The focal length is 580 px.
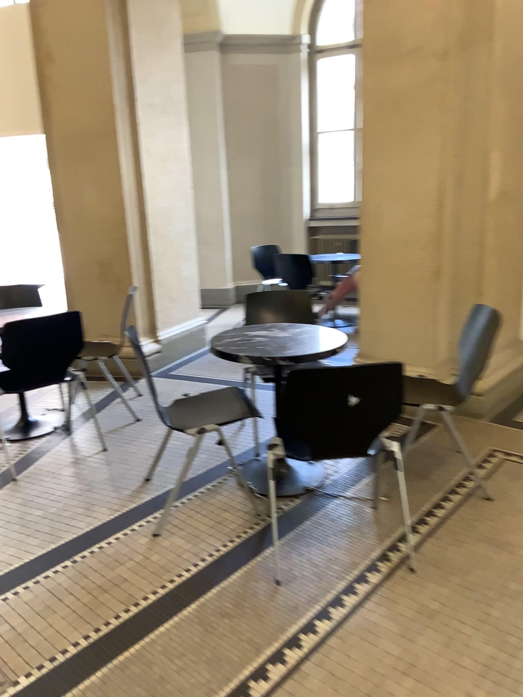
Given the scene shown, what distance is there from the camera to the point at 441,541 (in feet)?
7.59

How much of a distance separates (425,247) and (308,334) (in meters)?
1.09

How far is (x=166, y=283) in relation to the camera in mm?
4918

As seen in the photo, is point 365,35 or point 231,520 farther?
point 365,35

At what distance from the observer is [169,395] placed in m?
4.06

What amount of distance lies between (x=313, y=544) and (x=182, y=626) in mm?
640

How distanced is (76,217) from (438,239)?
277 cm

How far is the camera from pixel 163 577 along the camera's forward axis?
2.16 m

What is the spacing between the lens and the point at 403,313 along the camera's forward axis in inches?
141

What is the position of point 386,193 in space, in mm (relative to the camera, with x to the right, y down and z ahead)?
(747, -921, 3484)

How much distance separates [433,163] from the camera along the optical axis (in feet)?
10.7

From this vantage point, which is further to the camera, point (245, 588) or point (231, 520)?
point (231, 520)

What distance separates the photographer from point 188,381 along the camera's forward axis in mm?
4473

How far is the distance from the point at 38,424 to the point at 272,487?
74.5 inches

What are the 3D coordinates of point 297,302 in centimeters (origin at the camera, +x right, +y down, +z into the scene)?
(21, -26, 346)

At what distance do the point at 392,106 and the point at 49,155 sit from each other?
105 inches

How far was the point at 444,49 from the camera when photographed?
10.3 ft

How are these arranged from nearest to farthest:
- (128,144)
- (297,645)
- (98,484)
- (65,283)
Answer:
1. (297,645)
2. (98,484)
3. (128,144)
4. (65,283)

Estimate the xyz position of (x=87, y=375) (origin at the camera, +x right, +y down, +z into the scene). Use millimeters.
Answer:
(-1379, 230, 4555)

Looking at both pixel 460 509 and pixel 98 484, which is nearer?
pixel 460 509

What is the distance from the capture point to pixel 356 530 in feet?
7.88

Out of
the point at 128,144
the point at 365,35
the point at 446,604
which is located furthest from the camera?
the point at 128,144

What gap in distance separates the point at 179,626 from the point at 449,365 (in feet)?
7.57
